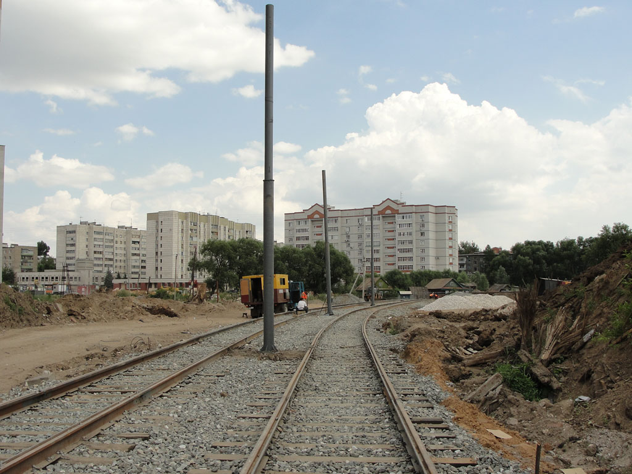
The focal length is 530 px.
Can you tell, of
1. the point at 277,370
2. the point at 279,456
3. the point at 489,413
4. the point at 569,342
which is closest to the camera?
the point at 279,456

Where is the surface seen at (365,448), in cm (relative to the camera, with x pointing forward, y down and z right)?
(557, 220, 51)

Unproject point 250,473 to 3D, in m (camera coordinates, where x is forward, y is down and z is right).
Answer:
(4.65, 2.06, -0.57)

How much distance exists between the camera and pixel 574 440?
236 inches

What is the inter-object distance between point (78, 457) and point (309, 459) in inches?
90.6

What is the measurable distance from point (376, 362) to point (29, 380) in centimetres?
646

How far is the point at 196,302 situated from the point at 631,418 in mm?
32775

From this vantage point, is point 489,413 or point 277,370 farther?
point 277,370

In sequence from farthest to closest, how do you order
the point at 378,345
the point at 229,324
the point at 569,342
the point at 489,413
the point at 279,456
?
the point at 229,324 > the point at 378,345 > the point at 569,342 > the point at 489,413 > the point at 279,456

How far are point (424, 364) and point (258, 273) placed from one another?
221ft

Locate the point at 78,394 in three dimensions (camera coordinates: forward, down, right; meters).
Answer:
(8.24, 2.43, -3.66)

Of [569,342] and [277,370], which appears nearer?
[569,342]

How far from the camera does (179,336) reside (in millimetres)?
18219

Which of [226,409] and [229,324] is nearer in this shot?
[226,409]

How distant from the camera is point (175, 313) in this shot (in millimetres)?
29453

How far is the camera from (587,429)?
6.23 meters

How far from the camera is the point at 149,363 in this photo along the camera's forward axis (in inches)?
447

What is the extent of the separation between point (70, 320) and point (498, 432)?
2198 centimetres

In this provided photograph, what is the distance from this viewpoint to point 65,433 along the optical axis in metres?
5.66

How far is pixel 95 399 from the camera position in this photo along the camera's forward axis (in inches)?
312

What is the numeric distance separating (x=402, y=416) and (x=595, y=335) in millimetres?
4169

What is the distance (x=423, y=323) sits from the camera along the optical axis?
21375mm

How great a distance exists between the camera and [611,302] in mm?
9430
